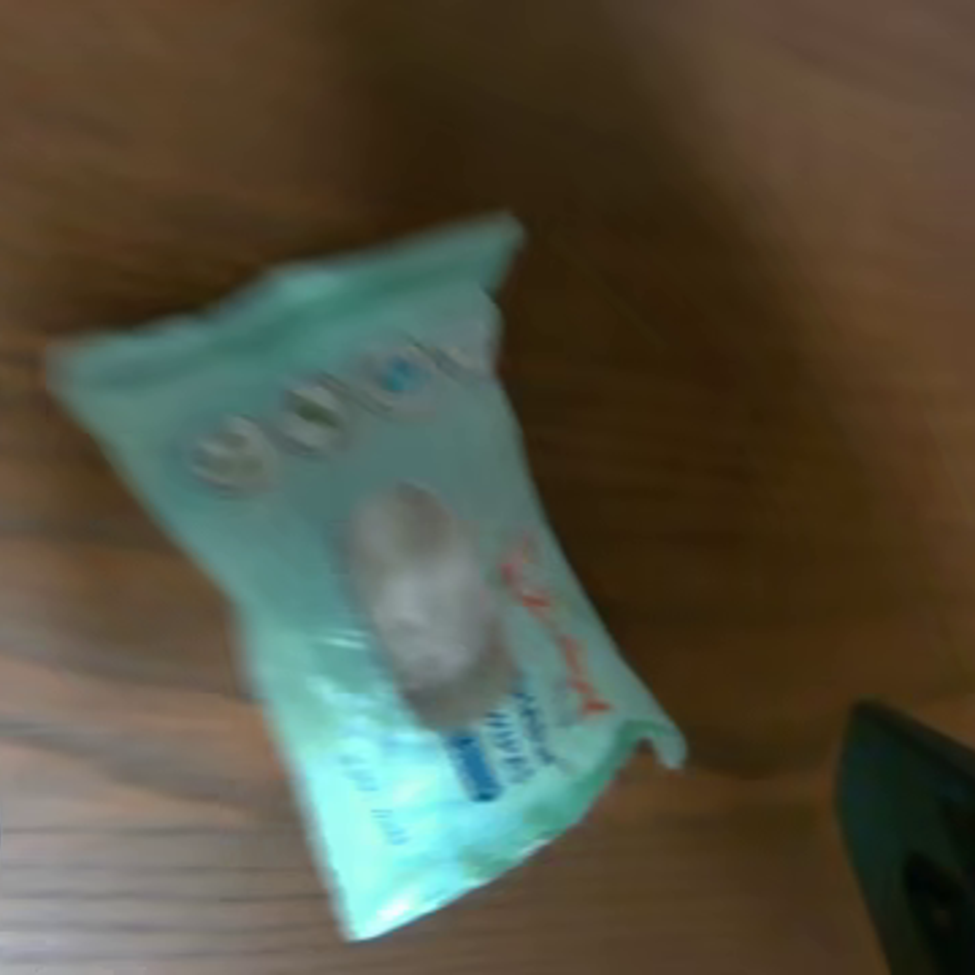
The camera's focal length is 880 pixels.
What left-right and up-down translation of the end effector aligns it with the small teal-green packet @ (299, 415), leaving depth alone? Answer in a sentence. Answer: To face the small teal-green packet head-on, the hand should translate 1.5 cm to the left and 2.0 cm up.
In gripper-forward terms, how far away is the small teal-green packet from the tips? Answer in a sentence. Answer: To be level with the small teal-green packet, the gripper must still advance 6.7 cm.
